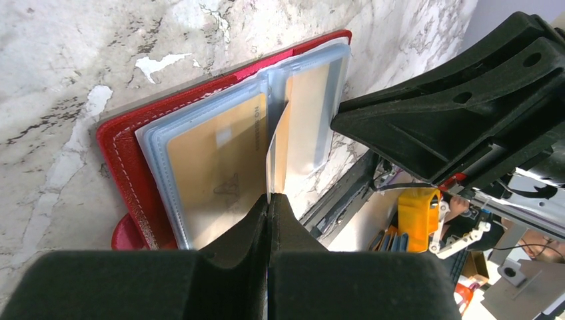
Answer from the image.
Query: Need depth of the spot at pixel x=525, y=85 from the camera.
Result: 141 millimetres
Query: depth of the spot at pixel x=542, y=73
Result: 135 millimetres
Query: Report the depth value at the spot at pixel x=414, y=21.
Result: 289 millimetres
